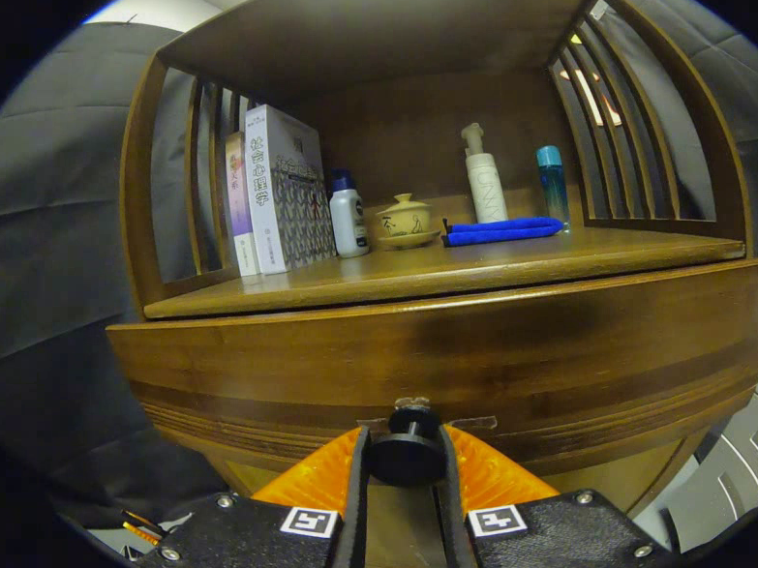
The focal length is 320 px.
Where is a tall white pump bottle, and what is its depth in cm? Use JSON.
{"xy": [485, 177], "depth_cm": 40.8}
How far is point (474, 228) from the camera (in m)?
0.359
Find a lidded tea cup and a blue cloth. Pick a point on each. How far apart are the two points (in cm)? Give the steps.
Lidded tea cup: at (404, 219), depth: about 40.2 cm
Blue cloth: at (501, 230), depth: about 34.5 cm
Difference across the image: about 11.6 cm
Depth difference = 40.2 - 34.5 = 5.7 cm
Straight-line distance = sqrt(difference across the image^2 + depth difference^2) = sqrt(11.6^2 + 5.7^2) = 12.9 cm
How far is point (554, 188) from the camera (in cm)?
38.7
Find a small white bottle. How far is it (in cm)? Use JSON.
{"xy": [348, 216], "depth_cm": 40.7}
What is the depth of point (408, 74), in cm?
44.2
